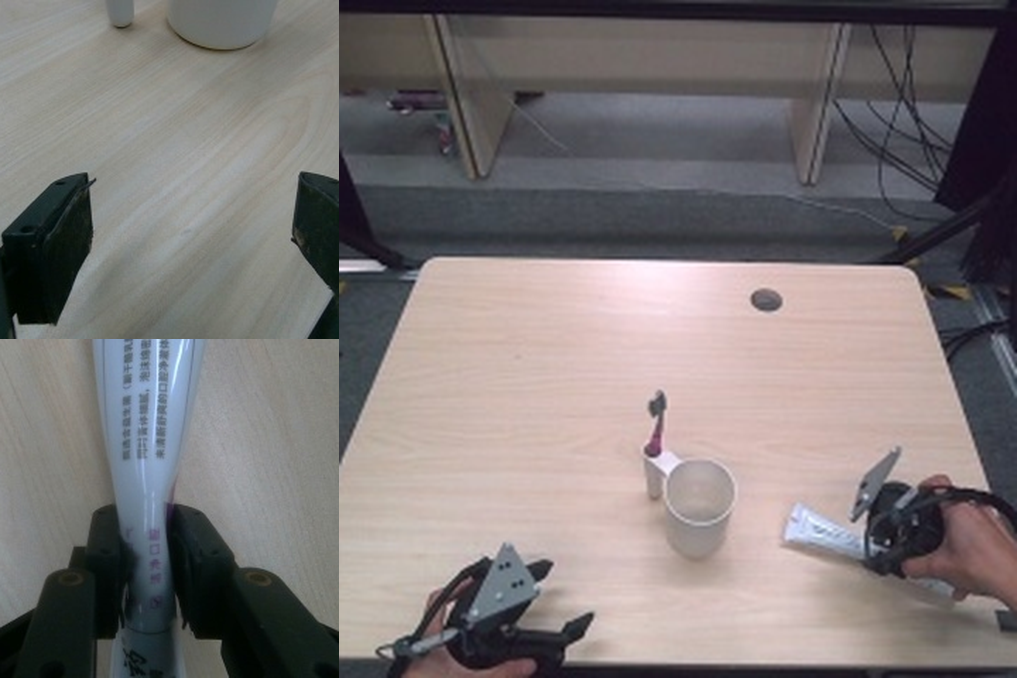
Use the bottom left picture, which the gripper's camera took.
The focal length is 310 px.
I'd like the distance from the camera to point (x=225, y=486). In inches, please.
roughly 5.1 inches
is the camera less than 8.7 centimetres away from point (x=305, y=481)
no
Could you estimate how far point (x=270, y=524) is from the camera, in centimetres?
roughly 13.4 centimetres
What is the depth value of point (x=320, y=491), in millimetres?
roughly 135 millimetres
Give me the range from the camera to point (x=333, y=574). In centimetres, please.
roughly 14.4 centimetres
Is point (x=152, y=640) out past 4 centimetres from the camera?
yes
